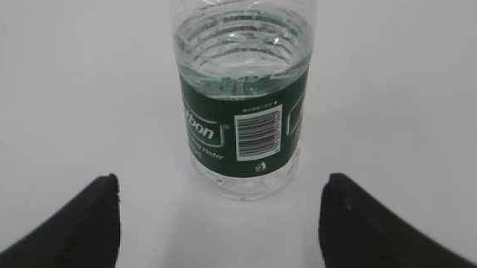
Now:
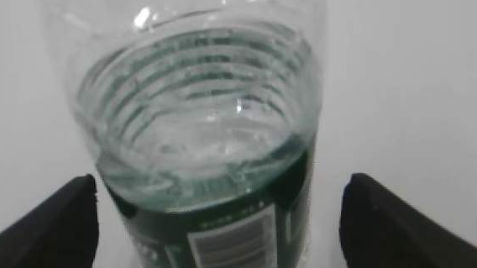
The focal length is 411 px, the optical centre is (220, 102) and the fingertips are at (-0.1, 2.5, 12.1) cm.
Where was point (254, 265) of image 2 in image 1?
[267, 144]
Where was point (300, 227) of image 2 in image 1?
[294, 128]
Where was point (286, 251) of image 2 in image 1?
[286, 141]
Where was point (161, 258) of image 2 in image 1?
[215, 135]
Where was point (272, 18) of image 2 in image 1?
[286, 5]
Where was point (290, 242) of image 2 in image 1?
[288, 135]
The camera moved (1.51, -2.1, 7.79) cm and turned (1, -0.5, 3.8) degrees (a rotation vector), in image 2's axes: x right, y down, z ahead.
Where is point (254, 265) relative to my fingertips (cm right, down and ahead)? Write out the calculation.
In image 1: (267, 144)
Lens distortion: small
With the camera's turn undone = (267, 144) rotated by (-1, 0.5, -3.8) degrees = (274, 148)
Shift in y = 148 - 265 = -117 px
Pixels from centre = 148 - 102 = 46 px
Depth = (focal length * move down - pixels from centre * move ahead) / shift = (411 * (-2.1) - 46 * 7.79) / (-117) = (-863.1 - 358.34) / (-117) = -1221.44 / (-117) = 10.4 cm
Right of the camera = (x - centre x) * depth / focal length = (254 - 220) * 10.4 / 411 = 0.9 cm
Down from the camera = (y - centre y) * depth / focal length = (265 - 102) * 10.4 / 411 = 4.1 cm
From the fingertips = (right, down, depth) - fingertips = (0.9, 4.1, 10.4) - (-0.1, 2.5, 12.1) = (1.0, 1.6, -1.7) cm
Is that point where the fingertips would close? yes
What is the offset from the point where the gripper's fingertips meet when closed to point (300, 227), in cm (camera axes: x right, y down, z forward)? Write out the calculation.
In image 1: (294, 128)
Lens distortion: small
With the camera's turn undone = (294, 128) rotated by (-1, 0.5, -3.8) degrees = (300, 130)
Shift in y = 130 - 227 = -97 px
Pixels from centre = 130 - 102 = 28 px
Depth = (focal length * move down - pixels from centre * move ahead) / shift = (411 * (-2.1) - 28 * 7.79) / (-97) = (-863.1 - 218.12) / (-97) = -1081.22 / (-97) = 11.1 cm
Right of the camera = (x - centre x) * depth / focal length = (300 - 220) * 11.1 / 411 = 2.2 cm
Down from the camera = (y - centre y) * depth / focal length = (227 - 102) * 11.1 / 411 = 3.4 cm
From the fingertips = (right, down, depth) - fingertips = (2.2, 3.4, 11.1) - (-0.1, 2.5, 12.1) = (2.3, 0.9, -1.0) cm
Is that point where the fingertips would close? maybe
